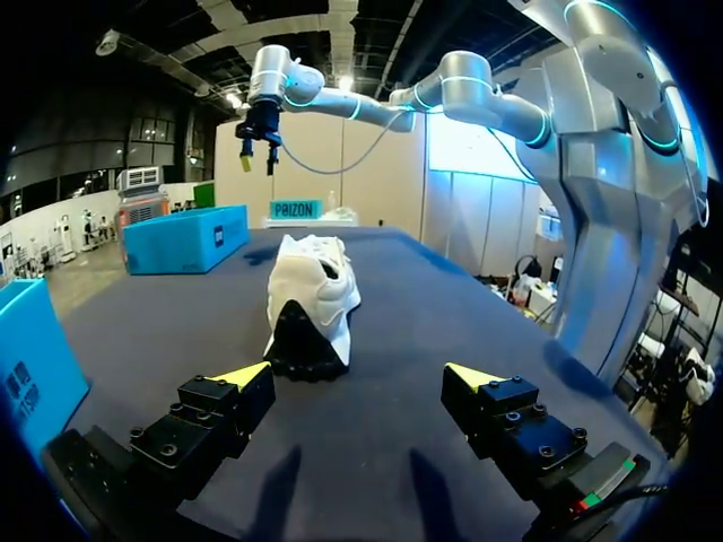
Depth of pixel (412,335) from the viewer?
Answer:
12.0 inches.
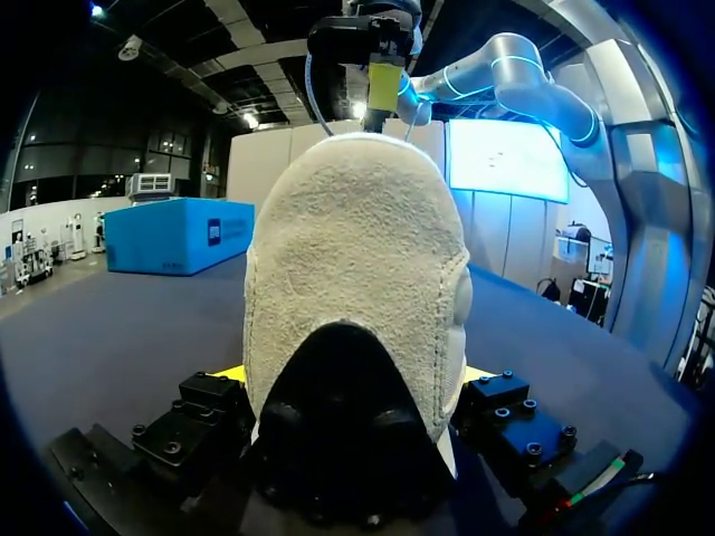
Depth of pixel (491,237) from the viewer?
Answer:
83.3 inches.
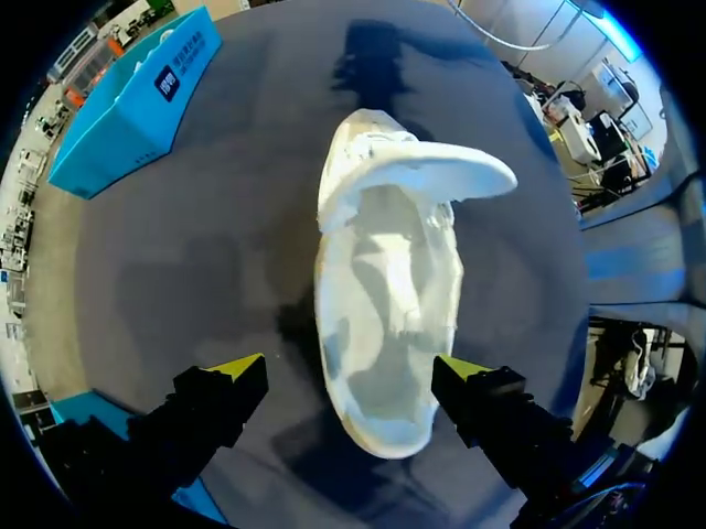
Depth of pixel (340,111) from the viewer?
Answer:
9.8 inches.
